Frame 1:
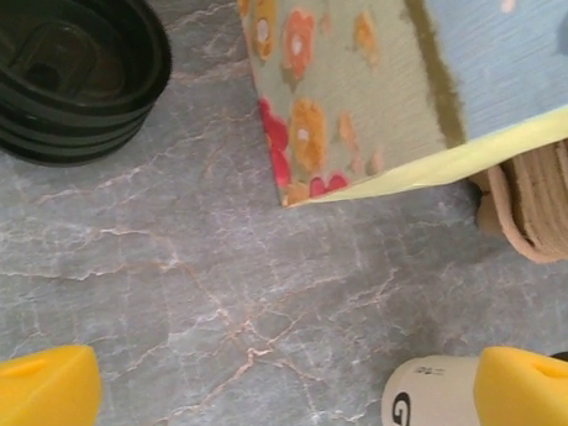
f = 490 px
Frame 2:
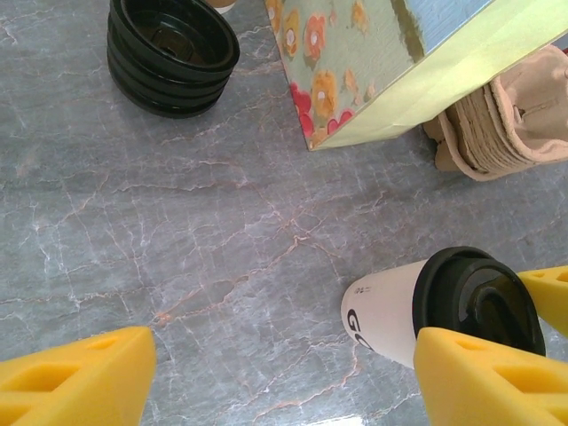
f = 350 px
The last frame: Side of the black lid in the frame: right.
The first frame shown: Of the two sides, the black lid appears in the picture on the left.
